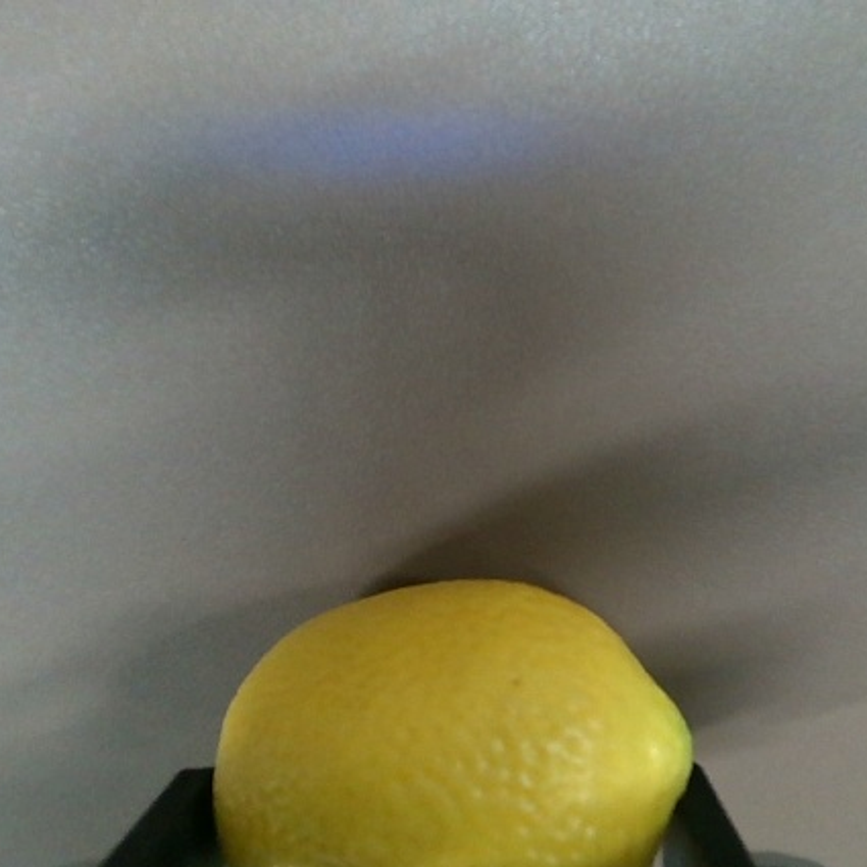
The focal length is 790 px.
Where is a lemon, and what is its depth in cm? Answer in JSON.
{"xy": [455, 763], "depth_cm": 11.1}
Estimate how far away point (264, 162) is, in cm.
12.1
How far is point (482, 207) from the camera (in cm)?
12.3
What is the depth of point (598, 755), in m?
0.116
